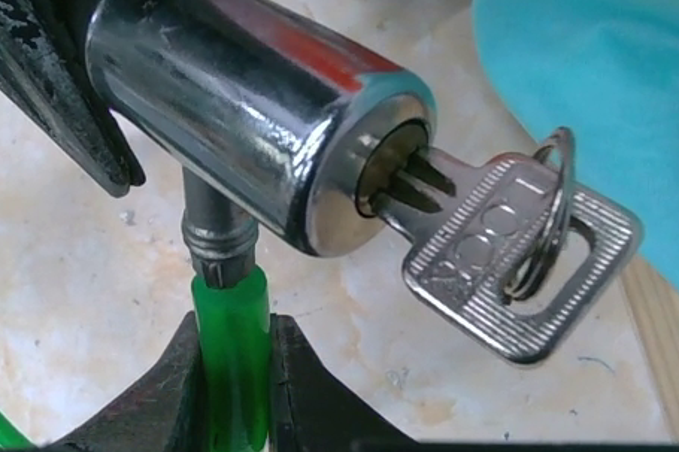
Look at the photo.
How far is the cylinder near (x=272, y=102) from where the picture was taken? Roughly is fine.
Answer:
7 centimetres
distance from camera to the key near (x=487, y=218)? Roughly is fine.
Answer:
7 centimetres
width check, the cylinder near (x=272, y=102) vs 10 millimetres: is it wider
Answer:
yes
